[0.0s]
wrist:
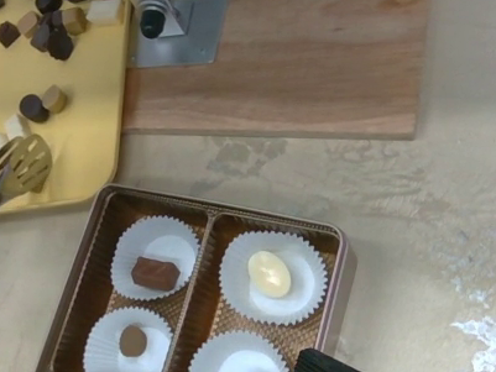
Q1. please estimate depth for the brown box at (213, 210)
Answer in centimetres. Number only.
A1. 40.1

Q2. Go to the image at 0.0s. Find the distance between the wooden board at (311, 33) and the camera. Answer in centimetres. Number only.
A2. 47.6

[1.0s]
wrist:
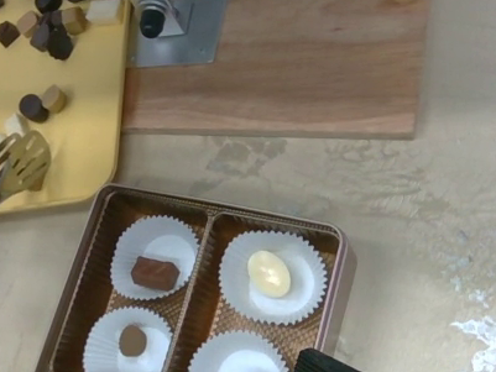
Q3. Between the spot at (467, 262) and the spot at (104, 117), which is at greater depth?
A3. spot at (104, 117)

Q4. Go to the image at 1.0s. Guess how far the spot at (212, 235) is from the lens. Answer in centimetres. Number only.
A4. 40.2

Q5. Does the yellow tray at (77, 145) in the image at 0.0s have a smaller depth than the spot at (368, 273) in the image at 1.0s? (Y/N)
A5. N

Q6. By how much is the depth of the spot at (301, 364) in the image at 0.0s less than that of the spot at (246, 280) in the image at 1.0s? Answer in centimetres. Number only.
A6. 26.5

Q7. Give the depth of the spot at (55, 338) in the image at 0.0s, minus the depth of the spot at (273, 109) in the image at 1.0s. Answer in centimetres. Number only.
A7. -6.4

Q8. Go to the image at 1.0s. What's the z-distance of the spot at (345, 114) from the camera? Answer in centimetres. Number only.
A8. 44.0

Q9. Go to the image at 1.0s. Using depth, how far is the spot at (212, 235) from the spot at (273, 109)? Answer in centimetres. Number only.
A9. 12.5

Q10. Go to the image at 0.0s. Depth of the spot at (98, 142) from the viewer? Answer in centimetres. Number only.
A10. 49.4

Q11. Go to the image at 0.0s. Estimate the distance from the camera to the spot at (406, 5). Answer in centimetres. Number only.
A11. 45.9

